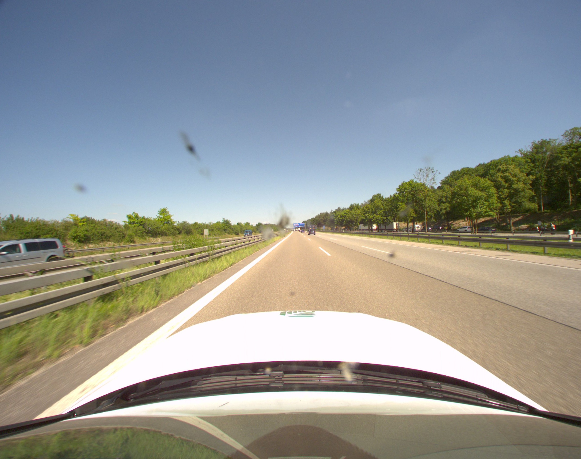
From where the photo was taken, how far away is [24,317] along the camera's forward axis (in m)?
2.83

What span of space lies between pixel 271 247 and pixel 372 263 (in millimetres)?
10794

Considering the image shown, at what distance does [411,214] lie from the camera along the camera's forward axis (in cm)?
4204

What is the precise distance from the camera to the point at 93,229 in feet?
112

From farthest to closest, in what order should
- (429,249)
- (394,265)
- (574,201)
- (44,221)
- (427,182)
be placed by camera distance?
(574,201) > (427,182) > (44,221) > (429,249) > (394,265)

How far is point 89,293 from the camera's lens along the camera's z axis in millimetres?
3756

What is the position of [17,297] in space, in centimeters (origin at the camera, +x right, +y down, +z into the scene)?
(-388, 96, 304)

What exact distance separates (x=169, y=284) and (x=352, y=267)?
6.06 meters

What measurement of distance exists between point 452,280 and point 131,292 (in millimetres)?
7788

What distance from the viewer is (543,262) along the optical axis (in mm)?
8692

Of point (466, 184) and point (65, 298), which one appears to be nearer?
point (65, 298)

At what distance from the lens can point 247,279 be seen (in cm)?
663

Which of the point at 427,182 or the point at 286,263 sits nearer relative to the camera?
the point at 286,263

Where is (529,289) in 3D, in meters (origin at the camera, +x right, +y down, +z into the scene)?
(5.41, 1.39, 5.01)

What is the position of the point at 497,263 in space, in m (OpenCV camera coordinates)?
(8.13, 1.38, 8.69)

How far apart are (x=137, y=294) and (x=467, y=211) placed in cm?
3840

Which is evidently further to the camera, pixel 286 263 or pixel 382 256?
pixel 382 256

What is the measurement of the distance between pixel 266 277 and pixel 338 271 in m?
2.50

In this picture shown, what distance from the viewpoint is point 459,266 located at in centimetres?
809

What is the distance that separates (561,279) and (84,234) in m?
45.8

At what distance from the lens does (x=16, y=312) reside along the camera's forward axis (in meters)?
2.81

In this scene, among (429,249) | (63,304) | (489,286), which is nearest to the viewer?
(63,304)

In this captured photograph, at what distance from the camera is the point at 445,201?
6877 centimetres
